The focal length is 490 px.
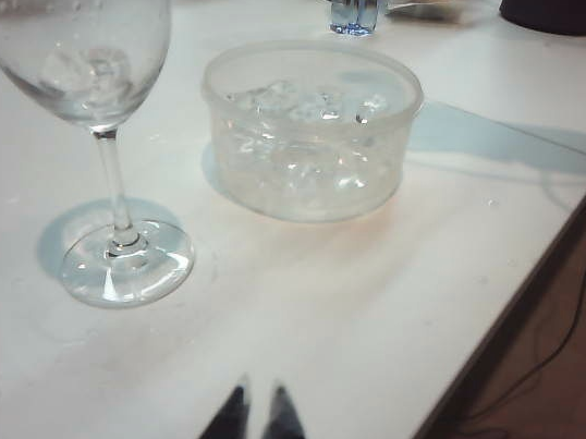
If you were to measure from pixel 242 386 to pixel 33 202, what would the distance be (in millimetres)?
203

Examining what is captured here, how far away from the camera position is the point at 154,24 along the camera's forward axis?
0.204 meters

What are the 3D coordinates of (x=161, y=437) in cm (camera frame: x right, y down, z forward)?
(-5.5, 9.2, 21.4)

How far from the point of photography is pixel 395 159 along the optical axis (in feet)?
1.111

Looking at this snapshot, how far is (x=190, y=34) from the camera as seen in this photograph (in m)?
0.619

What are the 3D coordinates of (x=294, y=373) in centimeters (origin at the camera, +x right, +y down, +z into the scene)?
(0.1, 7.4, 24.1)

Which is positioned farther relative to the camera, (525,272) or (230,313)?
(525,272)

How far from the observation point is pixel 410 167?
0.395 m

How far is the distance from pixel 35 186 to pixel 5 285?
0.316ft

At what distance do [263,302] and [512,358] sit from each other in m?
0.918

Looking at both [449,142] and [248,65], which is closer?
[248,65]

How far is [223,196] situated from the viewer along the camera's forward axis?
1.157 feet

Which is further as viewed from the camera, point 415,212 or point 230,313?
point 415,212

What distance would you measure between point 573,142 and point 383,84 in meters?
0.200

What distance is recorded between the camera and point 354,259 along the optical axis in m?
0.306

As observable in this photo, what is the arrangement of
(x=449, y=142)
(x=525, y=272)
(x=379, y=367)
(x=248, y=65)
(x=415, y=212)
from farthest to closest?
(x=449, y=142) → (x=248, y=65) → (x=415, y=212) → (x=525, y=272) → (x=379, y=367)

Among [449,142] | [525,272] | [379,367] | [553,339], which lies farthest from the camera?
[553,339]

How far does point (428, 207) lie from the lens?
0.352 m

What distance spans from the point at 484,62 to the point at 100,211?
482mm

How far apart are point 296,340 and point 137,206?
0.501ft

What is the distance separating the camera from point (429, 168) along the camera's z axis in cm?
39.5

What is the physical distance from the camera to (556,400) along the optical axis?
0.938 m

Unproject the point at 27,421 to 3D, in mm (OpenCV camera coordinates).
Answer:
(-113, 86, 217)
